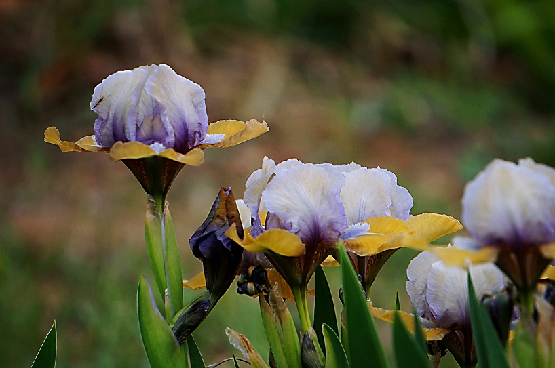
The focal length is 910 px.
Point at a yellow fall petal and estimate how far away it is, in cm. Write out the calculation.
Position in the image: (149, 152)
Edge pixels: (110, 149), (203, 158)
Apparent span = √((203 - 110)² + (158 - 149)²) = 93 px
Physical span ≈ 3.6 cm
Depth = focal length · physical span / apparent span = 910 · 3.6 / 93 = 35.2 cm
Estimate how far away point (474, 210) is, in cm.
31.1
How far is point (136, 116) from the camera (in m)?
0.371
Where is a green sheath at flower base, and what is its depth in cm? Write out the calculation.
Position in the image: (163, 255)
Edge pixels: (151, 196), (170, 320)
Apparent span = √((170 - 151)² + (320 - 196)²) = 125 px
Physical span ≈ 5.2 cm
Depth = focal length · physical span / apparent span = 910 · 5.2 / 125 = 37.9 cm
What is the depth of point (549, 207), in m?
0.307
